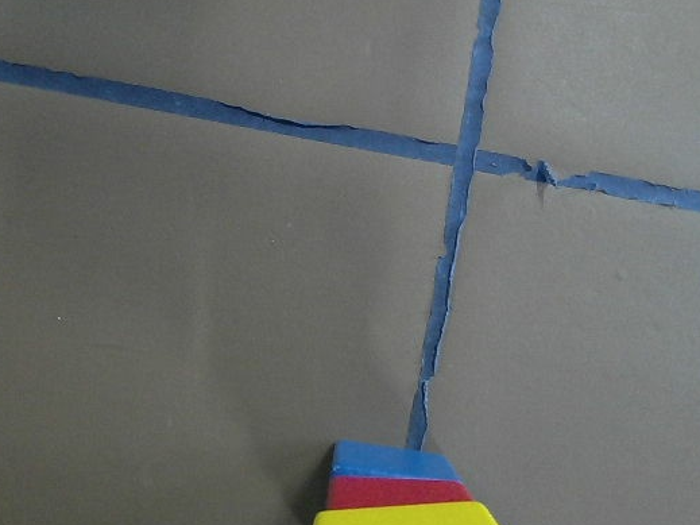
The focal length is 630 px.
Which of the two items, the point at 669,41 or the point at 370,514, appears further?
the point at 669,41

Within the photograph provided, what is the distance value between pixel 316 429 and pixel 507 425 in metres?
0.087

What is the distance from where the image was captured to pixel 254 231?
28.8 cm

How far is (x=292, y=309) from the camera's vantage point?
28.6cm

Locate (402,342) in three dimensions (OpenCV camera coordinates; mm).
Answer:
(24, 36, 285)

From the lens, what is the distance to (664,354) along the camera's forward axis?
286mm

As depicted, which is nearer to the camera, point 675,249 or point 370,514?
point 370,514

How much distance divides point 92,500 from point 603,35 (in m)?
0.318

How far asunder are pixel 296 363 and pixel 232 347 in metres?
0.030

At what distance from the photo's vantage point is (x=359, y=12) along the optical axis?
297mm

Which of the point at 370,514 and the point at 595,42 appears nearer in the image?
the point at 370,514

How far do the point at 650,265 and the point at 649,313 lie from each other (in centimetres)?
2.3

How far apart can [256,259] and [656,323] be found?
0.614 feet

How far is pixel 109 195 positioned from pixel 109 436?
0.109m

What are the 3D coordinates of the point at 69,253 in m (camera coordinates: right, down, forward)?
(-0.127, -0.004, 0.287)

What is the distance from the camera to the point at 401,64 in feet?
0.968

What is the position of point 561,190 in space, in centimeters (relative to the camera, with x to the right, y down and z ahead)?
(9.9, -3.3, 29.1)

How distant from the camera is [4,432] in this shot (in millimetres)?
280

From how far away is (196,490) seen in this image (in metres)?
0.279

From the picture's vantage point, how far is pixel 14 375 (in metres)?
0.282

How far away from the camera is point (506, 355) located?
28.5cm
